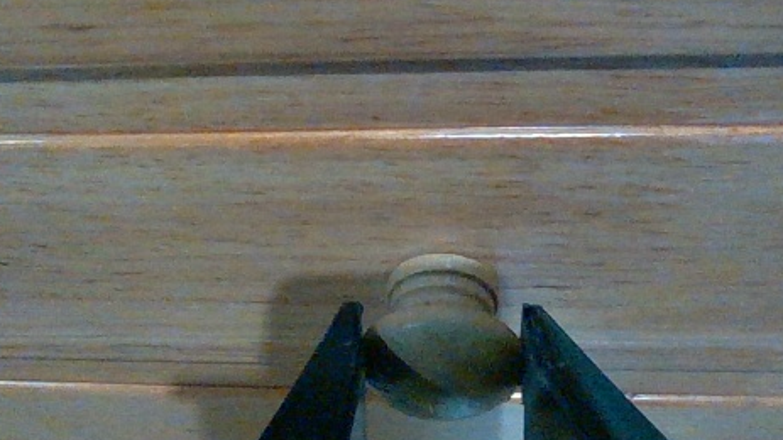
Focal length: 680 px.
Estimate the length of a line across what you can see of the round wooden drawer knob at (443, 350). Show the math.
Physical size ≈ 2.4 cm
Edges: (443, 254), (443, 418)
Apparent size = 418 - 254 = 164 px
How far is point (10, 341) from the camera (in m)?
0.139
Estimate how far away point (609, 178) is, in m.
0.089
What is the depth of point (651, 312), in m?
0.113
